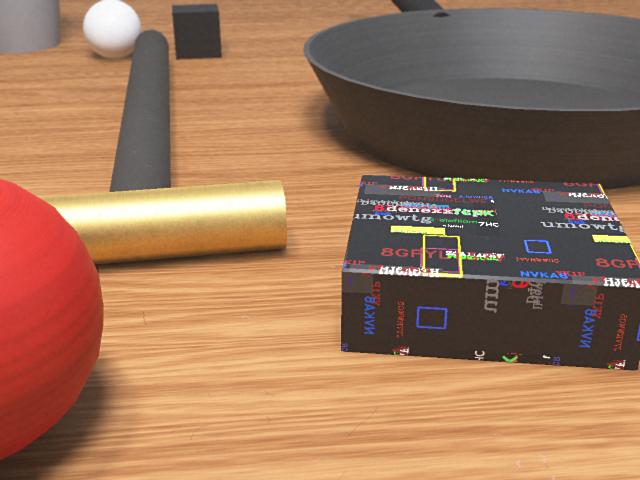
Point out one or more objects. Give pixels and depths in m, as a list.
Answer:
- cube [196,31]: 0.590 m
- ball [111,29]: 0.574 m

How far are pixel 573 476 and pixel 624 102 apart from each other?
33.4 centimetres

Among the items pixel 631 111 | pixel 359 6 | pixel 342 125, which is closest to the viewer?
pixel 631 111

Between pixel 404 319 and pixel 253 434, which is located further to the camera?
pixel 404 319

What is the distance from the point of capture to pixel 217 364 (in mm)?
238

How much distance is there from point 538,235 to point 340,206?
0.372ft

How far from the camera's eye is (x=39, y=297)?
174mm

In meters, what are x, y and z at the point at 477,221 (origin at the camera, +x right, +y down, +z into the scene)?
(0.052, -0.006, 0.259)

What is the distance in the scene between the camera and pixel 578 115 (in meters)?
0.32

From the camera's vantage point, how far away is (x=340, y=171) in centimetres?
38.3

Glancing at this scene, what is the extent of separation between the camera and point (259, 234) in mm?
292

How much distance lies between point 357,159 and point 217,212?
0.13 m

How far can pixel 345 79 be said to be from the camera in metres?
0.36

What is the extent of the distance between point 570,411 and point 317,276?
0.10 m

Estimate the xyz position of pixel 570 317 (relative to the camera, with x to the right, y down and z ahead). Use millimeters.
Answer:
(73, 22, 227)

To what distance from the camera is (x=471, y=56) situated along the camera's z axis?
52.6 centimetres

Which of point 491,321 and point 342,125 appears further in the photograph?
point 342,125

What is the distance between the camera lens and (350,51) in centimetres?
48.2
